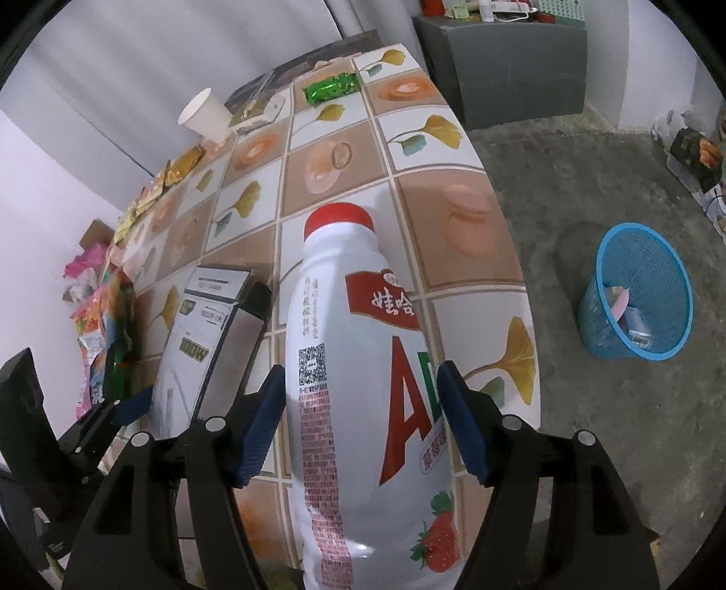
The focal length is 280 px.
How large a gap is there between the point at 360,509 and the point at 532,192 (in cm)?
82.8

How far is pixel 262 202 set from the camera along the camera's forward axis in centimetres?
24.0

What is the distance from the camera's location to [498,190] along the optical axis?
67.5 centimetres

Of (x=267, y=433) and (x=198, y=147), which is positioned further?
(x=198, y=147)

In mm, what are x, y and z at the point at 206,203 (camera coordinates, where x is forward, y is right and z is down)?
(292, -190, -119)

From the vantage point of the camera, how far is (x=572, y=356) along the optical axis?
0.471 meters

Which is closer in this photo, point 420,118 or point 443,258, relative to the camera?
point 443,258

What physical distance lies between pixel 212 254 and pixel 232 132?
0.849 feet

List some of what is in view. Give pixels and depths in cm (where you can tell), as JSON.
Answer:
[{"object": "blue mesh bin", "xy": [635, 295]}, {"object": "grey cabinet", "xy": [508, 59]}, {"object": "white bottle", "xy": [363, 363], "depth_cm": 8.9}]

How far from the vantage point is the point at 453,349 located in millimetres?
136

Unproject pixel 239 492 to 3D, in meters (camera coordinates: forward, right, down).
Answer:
(0.141, -0.081, 0.129)

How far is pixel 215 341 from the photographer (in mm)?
156

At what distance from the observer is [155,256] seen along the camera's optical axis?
304 mm

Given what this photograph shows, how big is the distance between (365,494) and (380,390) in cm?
3.4

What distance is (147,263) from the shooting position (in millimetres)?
311

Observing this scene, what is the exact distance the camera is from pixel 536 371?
0.146 meters

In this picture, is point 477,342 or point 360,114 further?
point 360,114

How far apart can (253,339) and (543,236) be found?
0.700 metres
